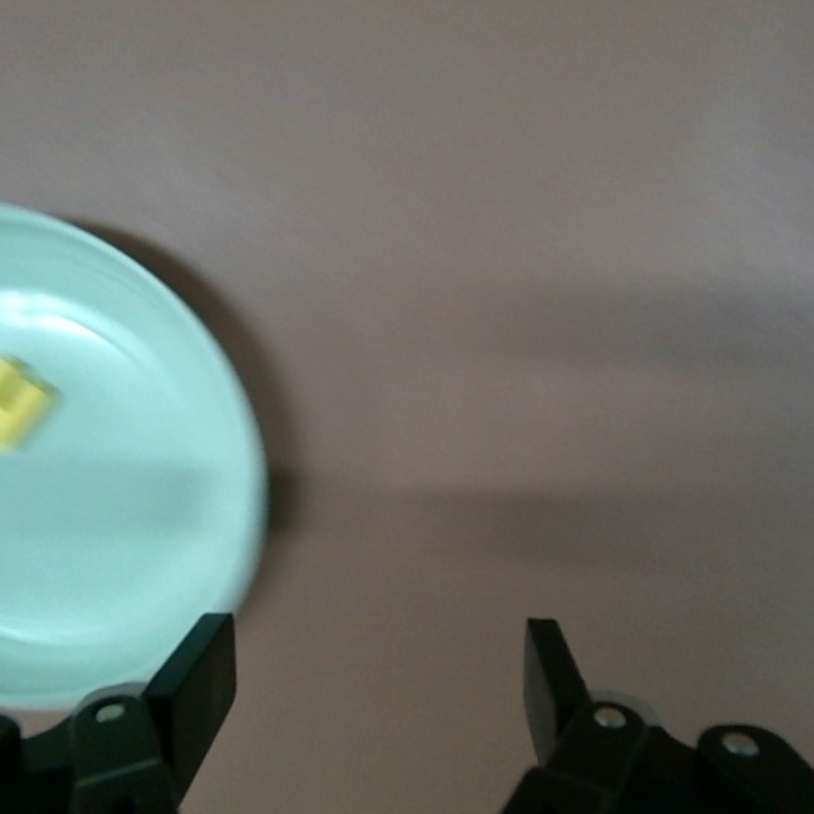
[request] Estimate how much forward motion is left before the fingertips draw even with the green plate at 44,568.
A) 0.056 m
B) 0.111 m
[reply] B
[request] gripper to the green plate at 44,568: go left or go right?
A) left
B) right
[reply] A
